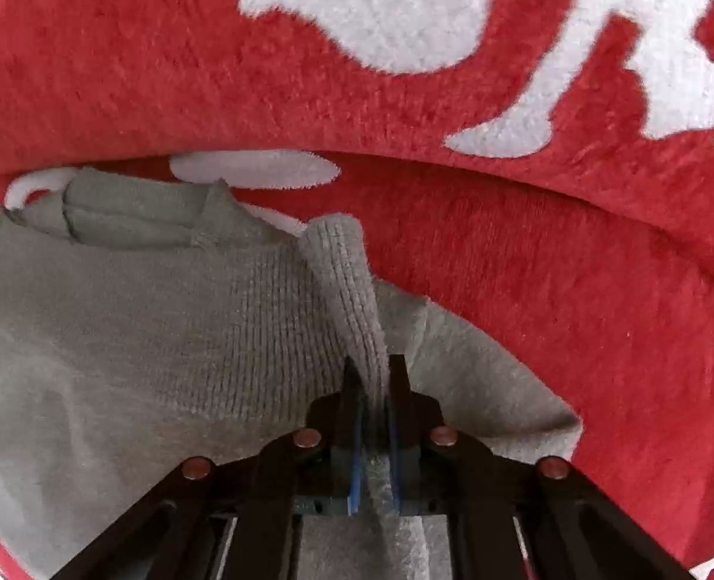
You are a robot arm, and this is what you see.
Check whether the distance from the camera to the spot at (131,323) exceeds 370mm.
no
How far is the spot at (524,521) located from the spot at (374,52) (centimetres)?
14.1cm
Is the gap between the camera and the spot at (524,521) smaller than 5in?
yes
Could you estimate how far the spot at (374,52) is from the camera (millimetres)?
101mm
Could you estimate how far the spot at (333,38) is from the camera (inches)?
3.8in
